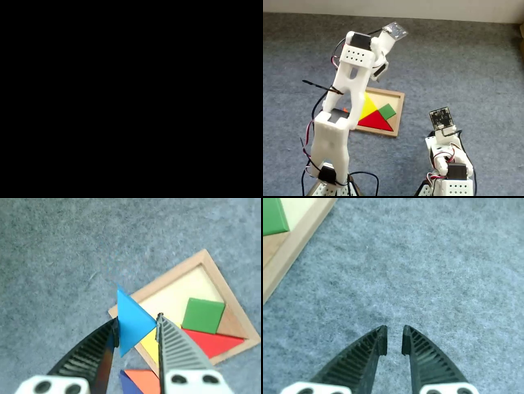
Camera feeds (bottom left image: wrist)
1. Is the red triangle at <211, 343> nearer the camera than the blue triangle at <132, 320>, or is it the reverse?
the blue triangle
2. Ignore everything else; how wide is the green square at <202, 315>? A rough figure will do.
0.04 m
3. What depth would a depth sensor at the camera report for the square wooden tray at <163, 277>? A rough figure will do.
0.19 m
